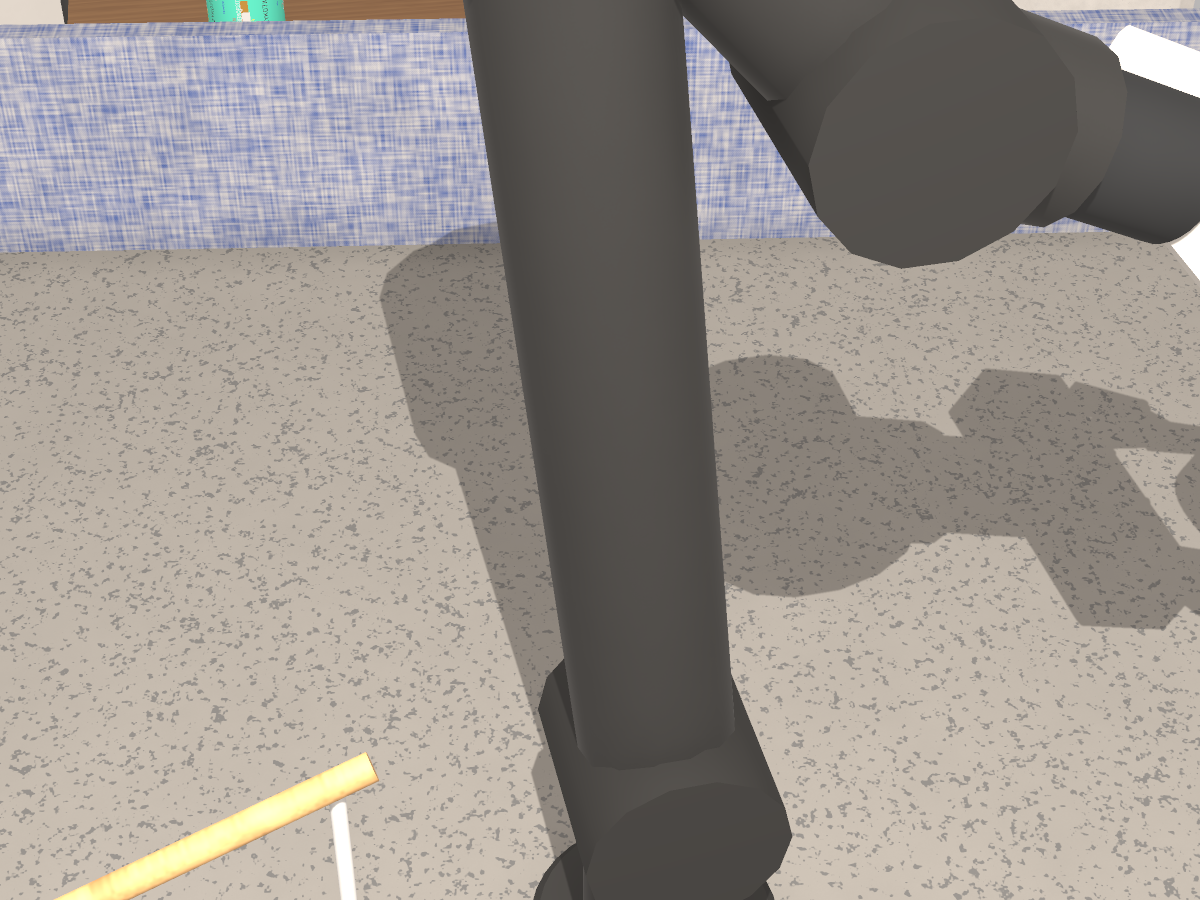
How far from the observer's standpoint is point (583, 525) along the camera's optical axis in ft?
2.276

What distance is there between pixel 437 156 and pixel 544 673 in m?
0.442

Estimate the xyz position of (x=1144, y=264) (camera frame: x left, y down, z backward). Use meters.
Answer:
(-0.388, -0.132, -1.375)

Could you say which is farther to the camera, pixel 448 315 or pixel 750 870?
pixel 448 315

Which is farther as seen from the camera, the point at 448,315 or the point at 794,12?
the point at 448,315

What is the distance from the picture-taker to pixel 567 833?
968 mm

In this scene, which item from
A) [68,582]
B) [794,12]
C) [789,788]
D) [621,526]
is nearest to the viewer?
[794,12]

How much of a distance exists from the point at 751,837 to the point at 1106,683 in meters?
0.338

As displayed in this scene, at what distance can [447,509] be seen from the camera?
1.160 metres

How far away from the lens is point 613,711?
0.757 meters

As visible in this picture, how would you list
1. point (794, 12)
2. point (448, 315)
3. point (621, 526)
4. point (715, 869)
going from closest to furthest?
1. point (794, 12)
2. point (621, 526)
3. point (715, 869)
4. point (448, 315)

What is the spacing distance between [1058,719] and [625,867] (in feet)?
1.119

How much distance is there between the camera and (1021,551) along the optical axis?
3.726ft

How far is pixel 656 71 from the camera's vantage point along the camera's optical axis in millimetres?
582

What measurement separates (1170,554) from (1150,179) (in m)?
0.532

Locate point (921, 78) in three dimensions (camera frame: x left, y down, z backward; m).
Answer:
(-0.096, -0.110, -0.574)

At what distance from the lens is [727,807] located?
2.549 feet

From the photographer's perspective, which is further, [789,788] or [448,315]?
[448,315]

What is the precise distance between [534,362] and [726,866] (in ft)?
0.853

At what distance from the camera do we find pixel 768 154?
1.353 metres

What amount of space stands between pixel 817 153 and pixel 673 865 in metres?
0.336

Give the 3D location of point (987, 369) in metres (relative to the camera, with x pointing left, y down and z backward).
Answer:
(-0.256, -0.053, -1.275)

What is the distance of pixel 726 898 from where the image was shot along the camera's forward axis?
2.672 feet
